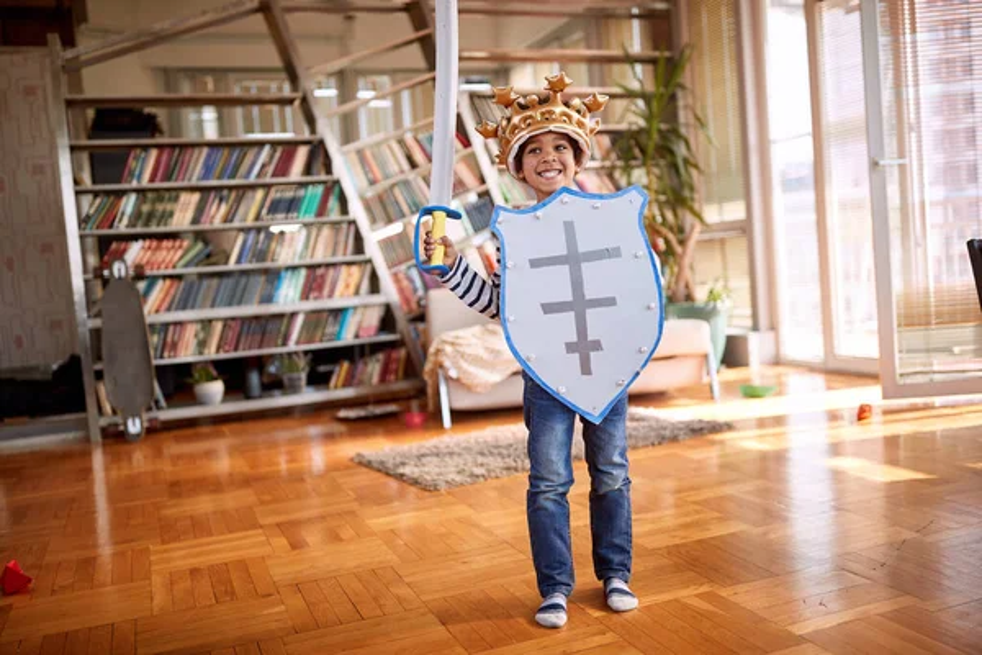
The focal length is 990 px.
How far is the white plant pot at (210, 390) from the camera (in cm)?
512.5
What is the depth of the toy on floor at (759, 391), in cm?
464.5
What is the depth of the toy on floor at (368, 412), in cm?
494.5
